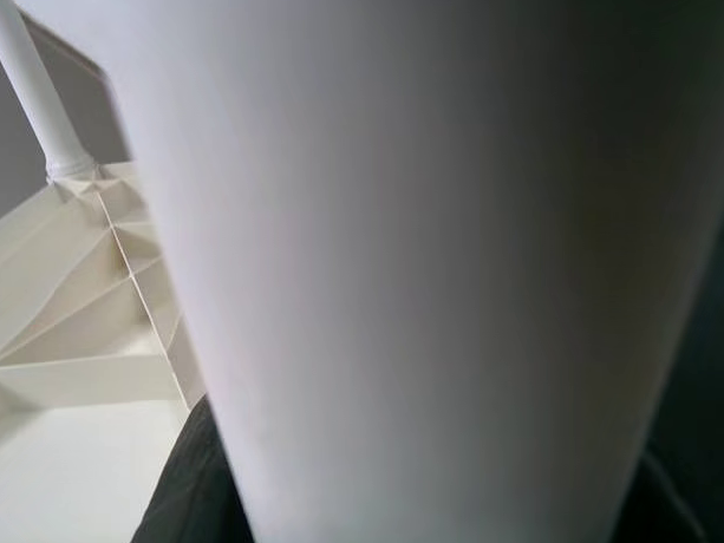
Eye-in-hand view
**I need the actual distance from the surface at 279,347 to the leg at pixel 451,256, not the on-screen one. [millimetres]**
23

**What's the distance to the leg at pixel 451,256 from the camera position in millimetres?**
49

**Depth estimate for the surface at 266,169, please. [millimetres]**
48

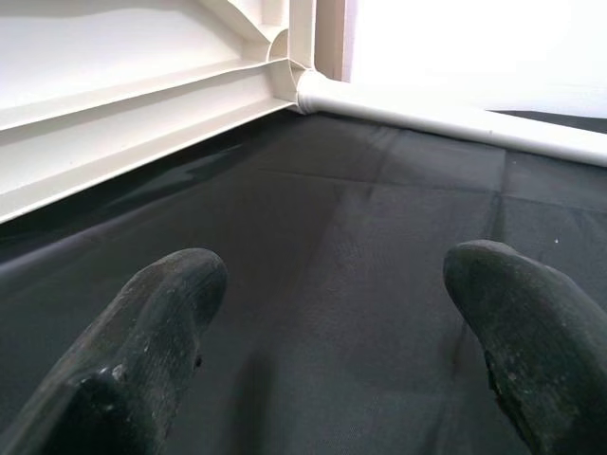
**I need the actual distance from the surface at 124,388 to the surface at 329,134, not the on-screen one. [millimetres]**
370

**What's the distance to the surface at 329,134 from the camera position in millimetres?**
405

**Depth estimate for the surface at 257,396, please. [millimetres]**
162

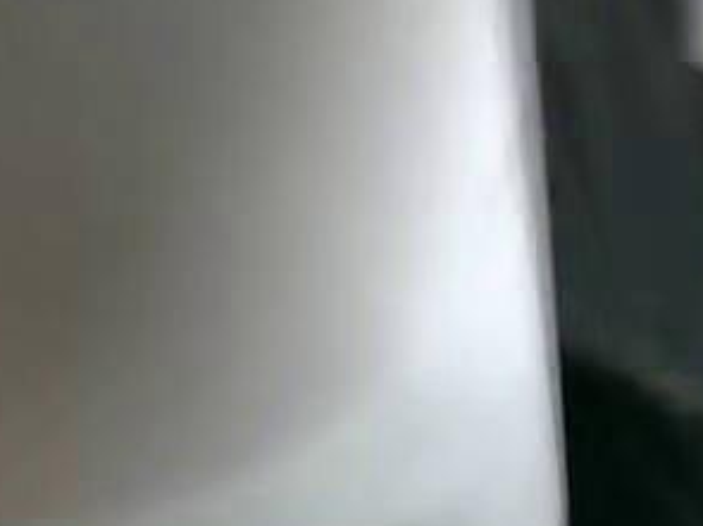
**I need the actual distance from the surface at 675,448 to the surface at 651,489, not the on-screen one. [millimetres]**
3

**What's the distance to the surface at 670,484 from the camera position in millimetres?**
67

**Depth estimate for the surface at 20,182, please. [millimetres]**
61

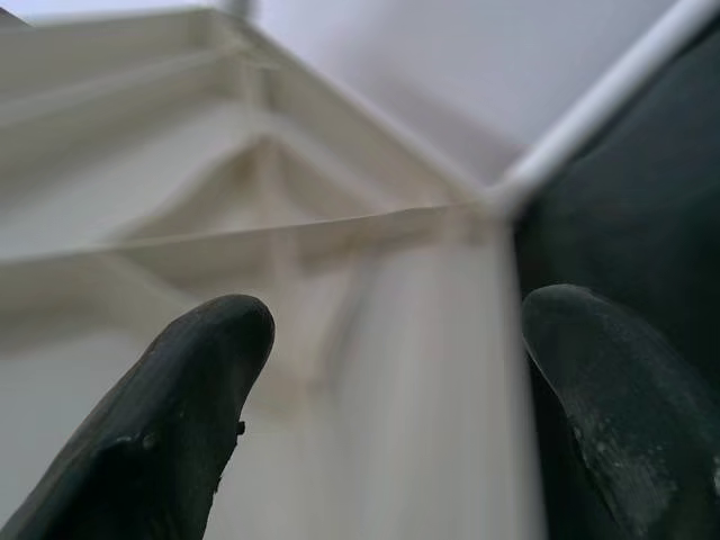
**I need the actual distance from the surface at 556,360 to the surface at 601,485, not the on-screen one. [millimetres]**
23

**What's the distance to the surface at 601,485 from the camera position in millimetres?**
70

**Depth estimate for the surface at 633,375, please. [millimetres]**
68

